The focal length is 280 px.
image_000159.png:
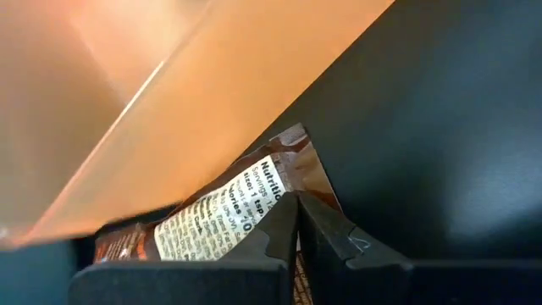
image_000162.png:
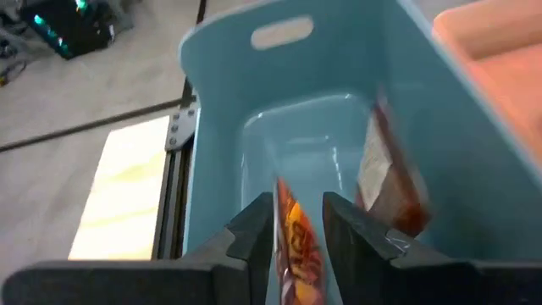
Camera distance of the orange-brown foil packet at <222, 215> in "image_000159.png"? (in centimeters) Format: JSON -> {"result_cm": 10.9}
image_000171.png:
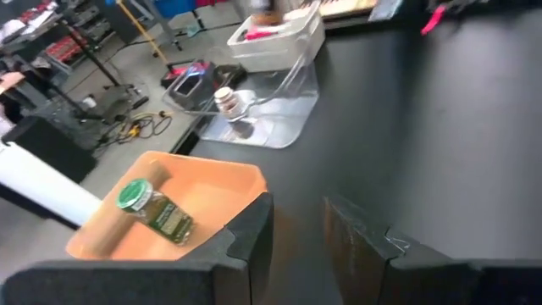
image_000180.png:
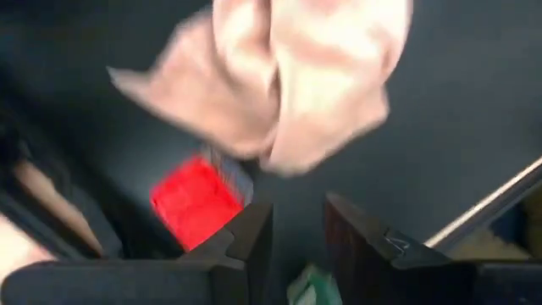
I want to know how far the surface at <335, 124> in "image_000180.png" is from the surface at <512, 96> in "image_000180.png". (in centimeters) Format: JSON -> {"result_cm": 18.3}
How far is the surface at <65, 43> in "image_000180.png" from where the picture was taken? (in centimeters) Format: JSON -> {"result_cm": 22.6}
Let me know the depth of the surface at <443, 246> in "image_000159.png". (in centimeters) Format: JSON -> {"result_cm": 7.9}
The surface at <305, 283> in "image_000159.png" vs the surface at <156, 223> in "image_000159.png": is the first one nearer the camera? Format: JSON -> {"result": true}
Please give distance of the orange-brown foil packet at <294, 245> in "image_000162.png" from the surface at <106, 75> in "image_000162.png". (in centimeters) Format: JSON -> {"result_cm": 262.9}
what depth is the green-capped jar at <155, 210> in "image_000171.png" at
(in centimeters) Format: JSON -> {"result_cm": 35.1}
